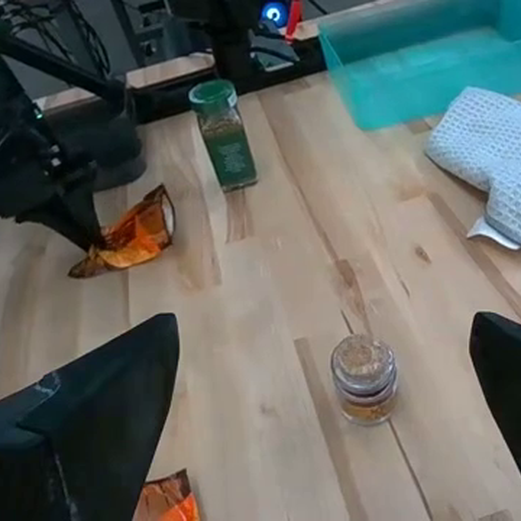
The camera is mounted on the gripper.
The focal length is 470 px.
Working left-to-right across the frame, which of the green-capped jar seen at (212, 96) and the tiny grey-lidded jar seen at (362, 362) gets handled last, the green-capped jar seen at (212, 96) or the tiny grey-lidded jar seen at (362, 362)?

the tiny grey-lidded jar

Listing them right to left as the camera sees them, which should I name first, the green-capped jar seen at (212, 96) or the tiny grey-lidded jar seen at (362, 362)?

the tiny grey-lidded jar

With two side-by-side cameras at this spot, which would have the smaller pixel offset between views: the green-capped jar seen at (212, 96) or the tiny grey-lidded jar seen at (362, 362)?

the green-capped jar

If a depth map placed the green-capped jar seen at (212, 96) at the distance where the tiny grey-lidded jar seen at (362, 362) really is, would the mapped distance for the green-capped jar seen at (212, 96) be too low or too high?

too low

